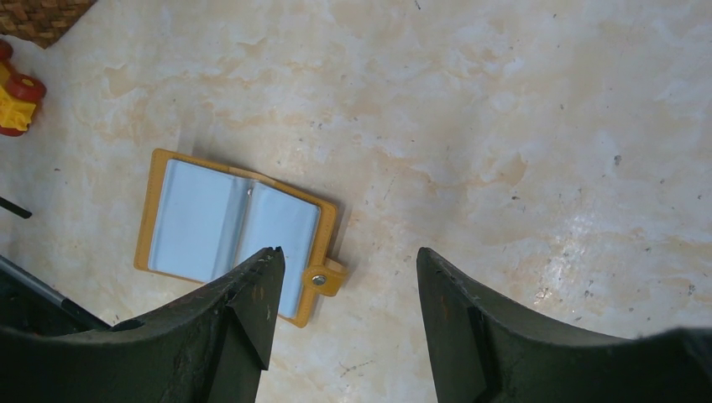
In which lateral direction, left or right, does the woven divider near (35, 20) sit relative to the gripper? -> Left
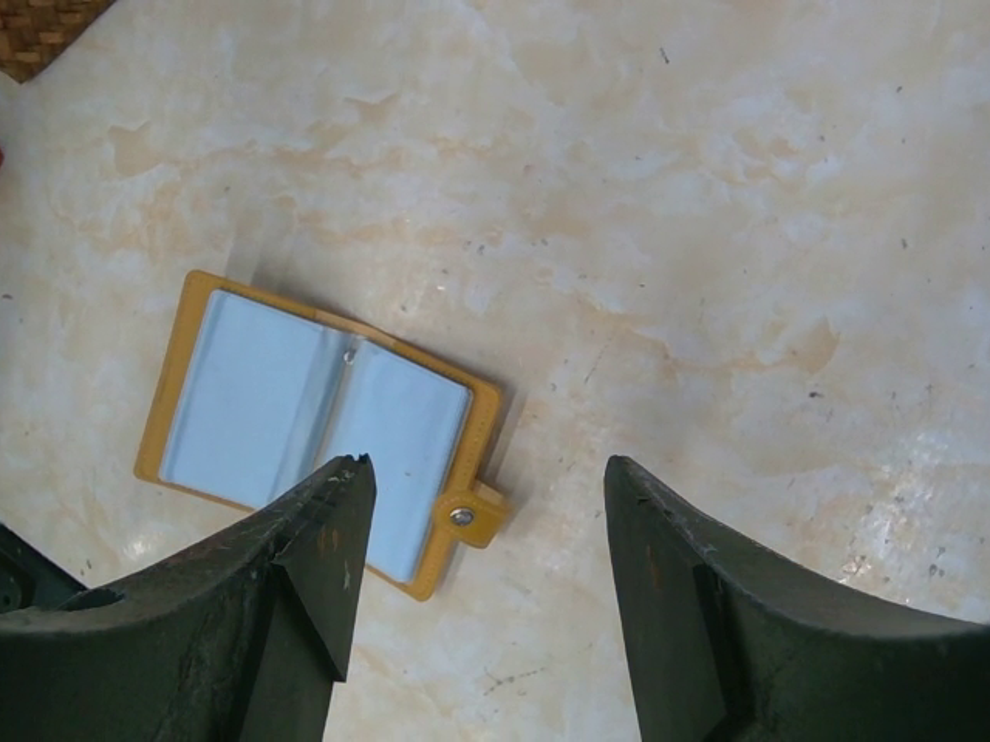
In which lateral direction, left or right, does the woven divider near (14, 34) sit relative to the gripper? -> Left
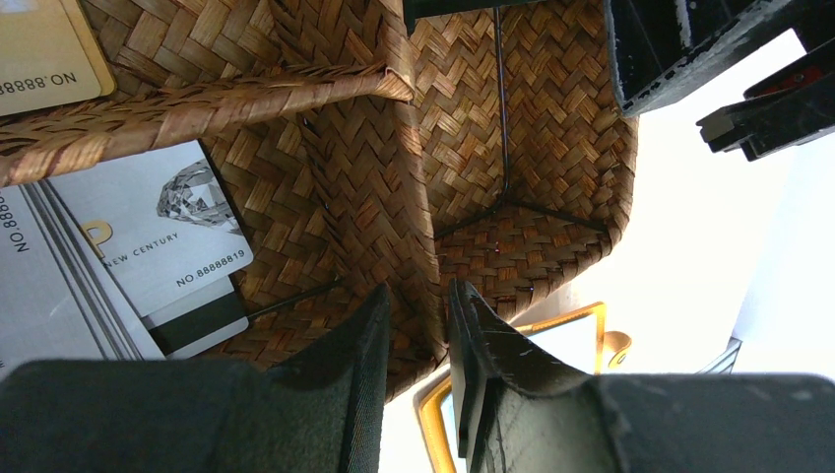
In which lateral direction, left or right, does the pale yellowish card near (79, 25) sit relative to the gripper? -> Left
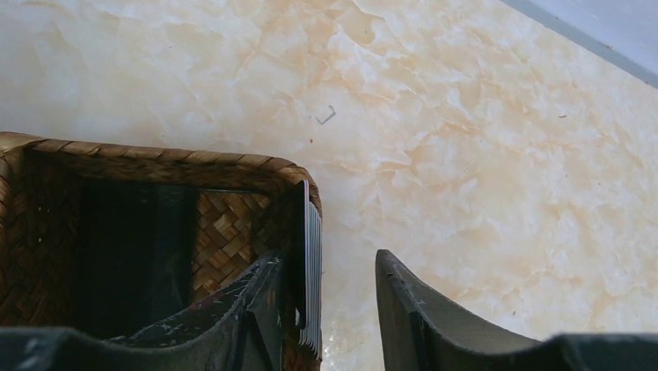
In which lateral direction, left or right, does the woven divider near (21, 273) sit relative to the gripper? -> Left
